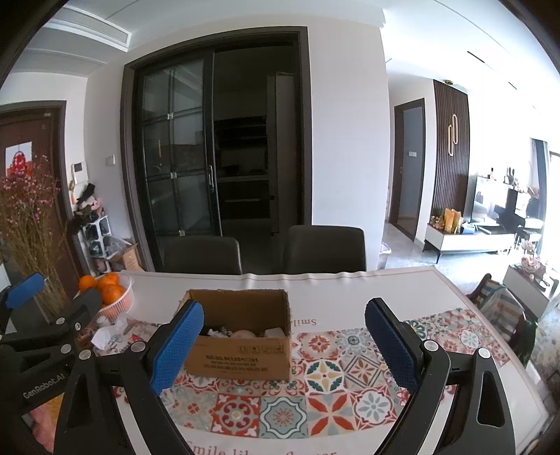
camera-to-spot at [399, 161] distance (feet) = 10.5
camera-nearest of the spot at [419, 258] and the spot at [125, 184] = spot at [125, 184]
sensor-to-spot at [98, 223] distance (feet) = 4.6
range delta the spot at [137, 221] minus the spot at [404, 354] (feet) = 5.1
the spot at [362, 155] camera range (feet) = 4.6
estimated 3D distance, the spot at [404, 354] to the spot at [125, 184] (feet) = 6.7
